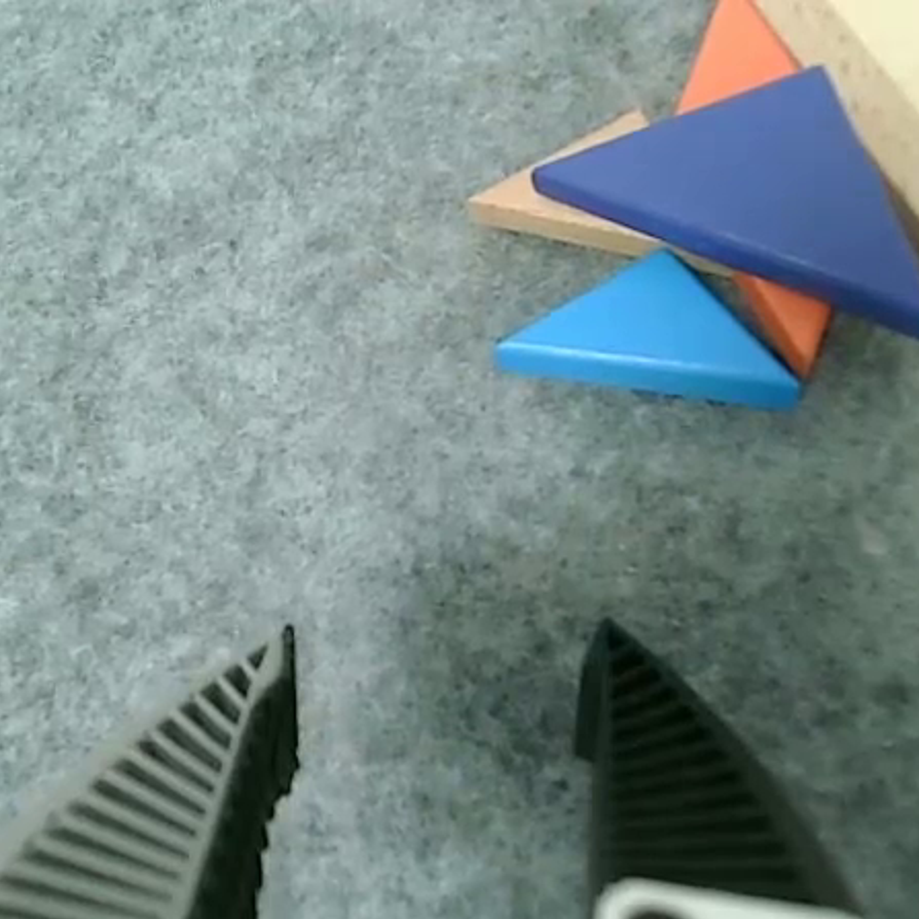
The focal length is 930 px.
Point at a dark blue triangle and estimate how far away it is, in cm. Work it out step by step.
Position in the image: (763, 184)
Edges: (730, 267), (804, 71)
Apparent size = sqrt((804 - 730)^2 + (267 - 71)^2) = 210 px
Physical size: about 3.2 cm
Distance from the camera = focal length * physical size / apparent size = 930 * 3.2 / 210 = 14.2 cm
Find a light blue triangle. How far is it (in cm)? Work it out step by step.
Position in the image: (648, 329)
Edges: (645, 389), (664, 251)
Apparent size = sqrt((664 - 645)^2 + (389 - 251)^2) = 139 px
Physical size: about 2.2 cm
Distance from the camera = focal length * physical size / apparent size = 930 * 2.2 / 139 = 14.7 cm
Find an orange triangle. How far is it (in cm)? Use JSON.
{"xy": [745, 56], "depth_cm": 14.8}
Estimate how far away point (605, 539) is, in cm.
14.3
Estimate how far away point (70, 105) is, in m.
0.201
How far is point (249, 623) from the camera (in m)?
0.157
